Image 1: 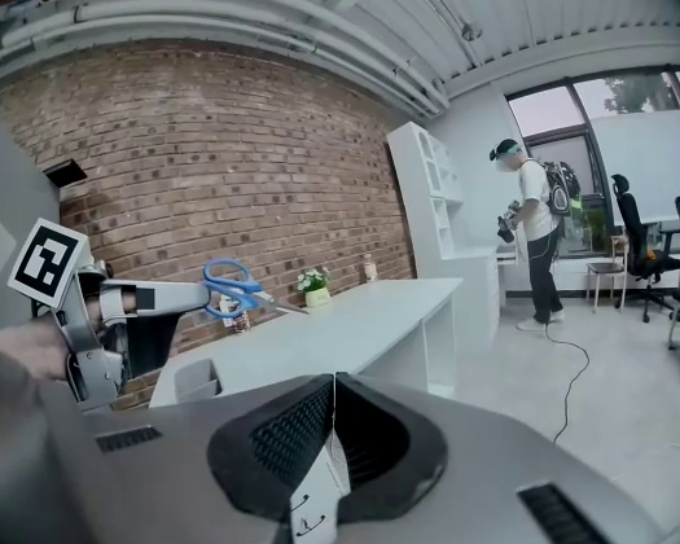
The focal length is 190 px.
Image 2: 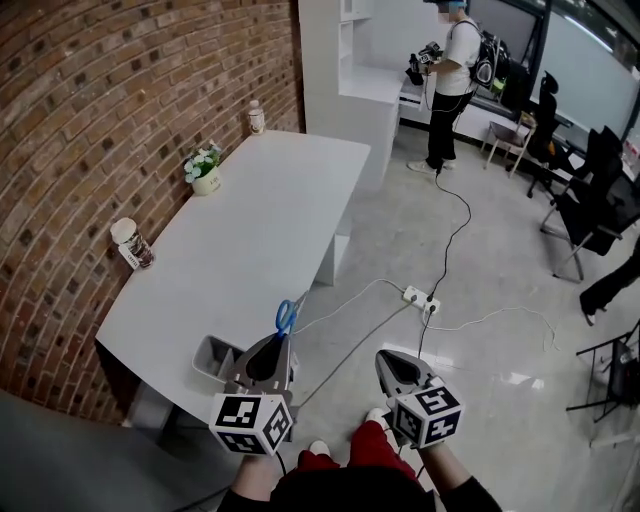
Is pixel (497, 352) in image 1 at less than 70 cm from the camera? Nope
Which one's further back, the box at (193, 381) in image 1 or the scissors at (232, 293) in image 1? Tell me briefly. the box
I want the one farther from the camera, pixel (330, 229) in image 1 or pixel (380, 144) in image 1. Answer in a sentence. I'd go with pixel (380, 144) in image 1.
